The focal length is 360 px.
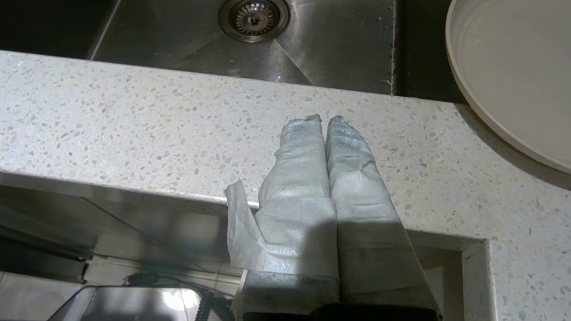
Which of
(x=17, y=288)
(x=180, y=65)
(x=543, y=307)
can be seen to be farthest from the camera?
(x=17, y=288)

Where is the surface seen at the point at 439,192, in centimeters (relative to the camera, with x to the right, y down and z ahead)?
(10.0, 2.1, 23.5)

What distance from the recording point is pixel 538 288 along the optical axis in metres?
0.212

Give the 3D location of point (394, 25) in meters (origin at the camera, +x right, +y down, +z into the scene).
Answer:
(0.176, -0.220, 0.583)

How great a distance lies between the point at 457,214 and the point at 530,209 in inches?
1.88

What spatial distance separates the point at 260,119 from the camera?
0.853ft

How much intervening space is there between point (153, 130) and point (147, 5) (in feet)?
1.473

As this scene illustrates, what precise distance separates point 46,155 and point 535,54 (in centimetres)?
36.7

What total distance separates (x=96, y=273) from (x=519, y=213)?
1126mm

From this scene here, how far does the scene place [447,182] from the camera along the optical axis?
0.779ft

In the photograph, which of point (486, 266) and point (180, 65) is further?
point (180, 65)

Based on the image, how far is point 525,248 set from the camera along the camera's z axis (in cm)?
22.0

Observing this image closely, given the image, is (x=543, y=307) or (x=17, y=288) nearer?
(x=543, y=307)

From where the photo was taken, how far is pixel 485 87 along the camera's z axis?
0.253m

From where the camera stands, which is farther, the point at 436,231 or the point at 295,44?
the point at 295,44

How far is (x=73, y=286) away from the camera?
1.079 metres

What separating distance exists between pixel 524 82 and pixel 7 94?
1.267 ft

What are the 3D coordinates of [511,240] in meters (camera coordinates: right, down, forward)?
(0.139, 0.049, 0.222)

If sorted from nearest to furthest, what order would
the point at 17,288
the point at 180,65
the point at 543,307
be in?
the point at 543,307 → the point at 180,65 → the point at 17,288

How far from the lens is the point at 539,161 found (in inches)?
9.54

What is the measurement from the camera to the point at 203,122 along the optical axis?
0.260m

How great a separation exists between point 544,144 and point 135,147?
0.913 ft

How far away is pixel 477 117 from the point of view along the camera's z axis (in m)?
0.254
